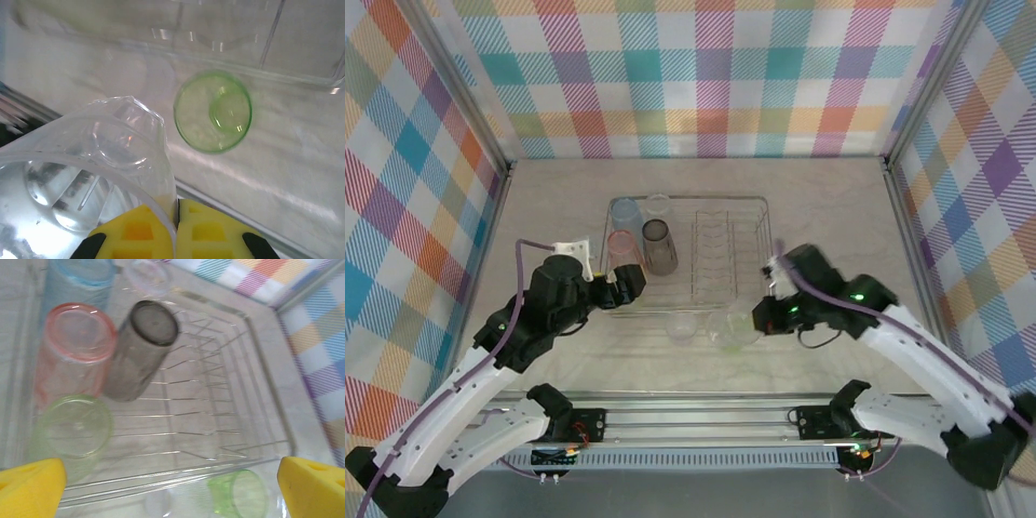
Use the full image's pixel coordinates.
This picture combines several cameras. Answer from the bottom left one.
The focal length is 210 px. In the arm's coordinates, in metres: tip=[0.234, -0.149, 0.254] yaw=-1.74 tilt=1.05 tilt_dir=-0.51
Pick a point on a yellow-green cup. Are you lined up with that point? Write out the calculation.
Yellow-green cup: pixel (75, 429)
Spot straight below the gripper: (78, 494)
Offset right in the picture ≈ -0.032 m
Offset up in the picture ≈ 0.042 m
Picture right, in the arm's axes = (cos(yaw), sin(yaw)) = (cos(-1.74), sin(-1.74)) = (-0.168, -0.986)
Picture up, in the arm's axes = (-sin(yaw), cos(yaw)) = (0.986, -0.168)
Move = offset right × picture right + offset up × picture up = -0.032 × (-0.168, -0.986) + 0.042 × (0.986, -0.168) = (0.047, 0.024) m
Target = tip + move = (0.234, -0.149) + (0.047, 0.024) = (0.281, -0.125) m
Length of the move = √(0.047² + 0.024²) = 0.053 m
Lined up (within 0.02 m)? 0.053 ≥ 0.02, so no
